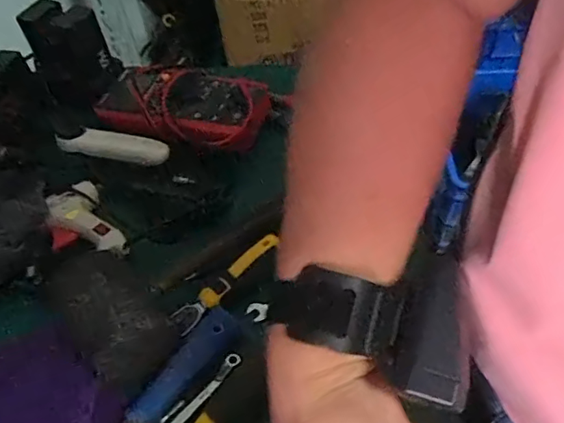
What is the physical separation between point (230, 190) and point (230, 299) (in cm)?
13.0

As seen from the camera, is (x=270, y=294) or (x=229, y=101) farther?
(x=229, y=101)

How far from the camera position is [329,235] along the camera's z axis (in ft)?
0.813

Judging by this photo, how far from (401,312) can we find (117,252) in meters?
0.306

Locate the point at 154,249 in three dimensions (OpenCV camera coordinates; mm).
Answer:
(-115, 35, 472)

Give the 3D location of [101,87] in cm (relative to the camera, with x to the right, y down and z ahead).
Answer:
(-21.1, -14.5, 61.5)

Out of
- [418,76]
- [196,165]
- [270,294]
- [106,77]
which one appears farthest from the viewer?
[106,77]

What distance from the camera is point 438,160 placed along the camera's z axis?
0.257 m

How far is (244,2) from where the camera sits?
1.289m

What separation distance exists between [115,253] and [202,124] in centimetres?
16.2

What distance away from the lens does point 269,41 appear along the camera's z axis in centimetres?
130.2

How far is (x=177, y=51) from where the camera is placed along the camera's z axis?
173.6 cm

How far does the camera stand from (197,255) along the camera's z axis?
0.467 meters

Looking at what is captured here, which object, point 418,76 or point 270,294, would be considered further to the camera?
point 270,294

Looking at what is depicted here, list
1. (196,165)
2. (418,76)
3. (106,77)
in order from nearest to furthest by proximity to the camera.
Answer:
(418,76) < (196,165) < (106,77)

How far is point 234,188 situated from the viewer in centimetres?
52.3

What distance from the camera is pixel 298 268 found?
0.244m

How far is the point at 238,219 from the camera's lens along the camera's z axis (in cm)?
48.1

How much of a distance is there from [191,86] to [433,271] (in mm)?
412

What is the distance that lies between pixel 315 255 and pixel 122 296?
257mm

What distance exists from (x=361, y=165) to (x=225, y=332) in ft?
0.730

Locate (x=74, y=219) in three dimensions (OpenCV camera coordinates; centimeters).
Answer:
(-19.5, 0.8, 49.3)

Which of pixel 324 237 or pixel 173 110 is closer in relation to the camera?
pixel 324 237
